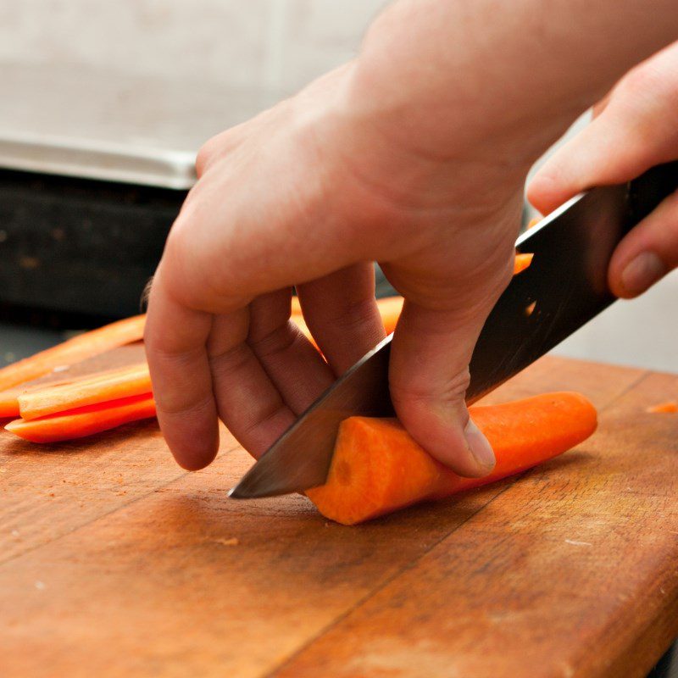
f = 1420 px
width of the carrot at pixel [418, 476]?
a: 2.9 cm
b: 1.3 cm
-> a
